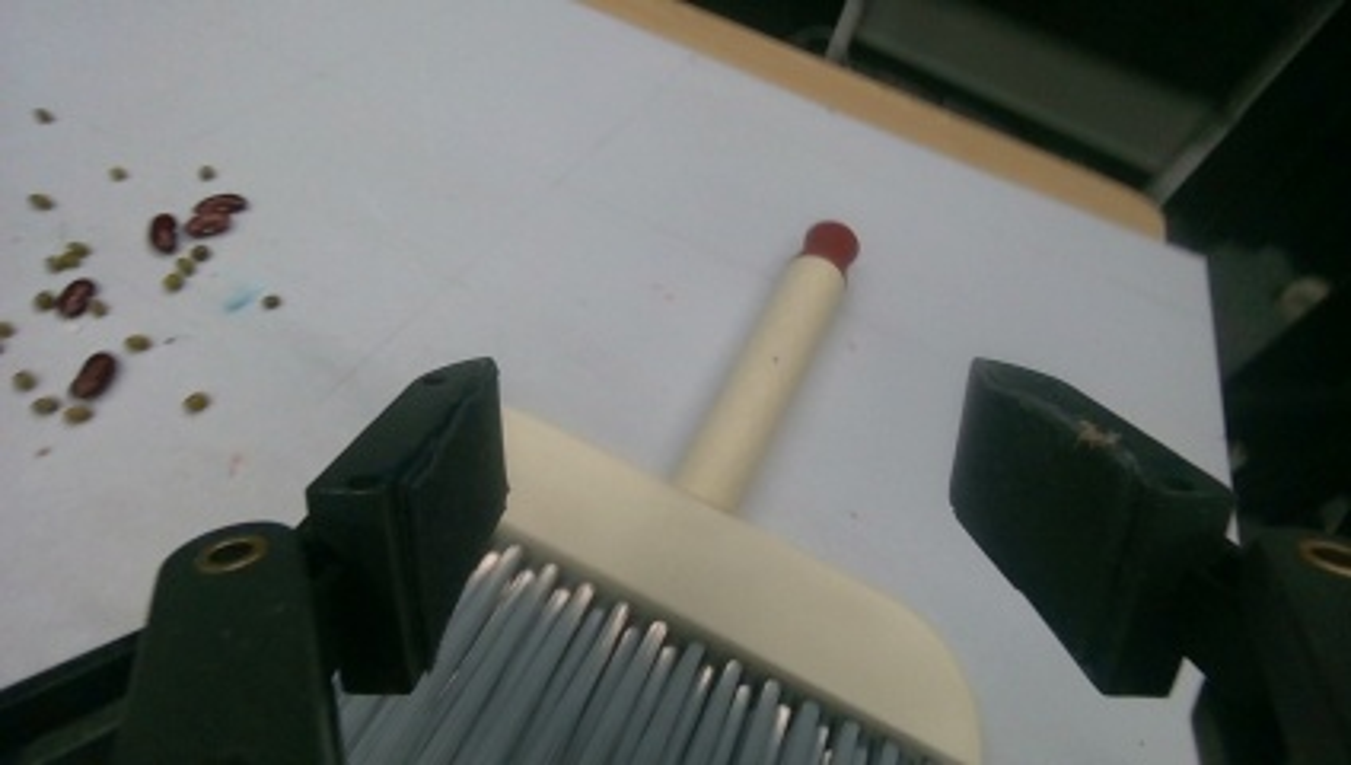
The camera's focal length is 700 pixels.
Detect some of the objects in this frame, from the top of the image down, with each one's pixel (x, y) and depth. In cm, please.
1. dark red kidney bean: [202, 224], 23.1 cm
2. dark red kidney bean: [164, 227], 22.7 cm
3. dark red kidney bean: [74, 298], 20.5 cm
4. dark red kidney bean: [100, 368], 19.2 cm

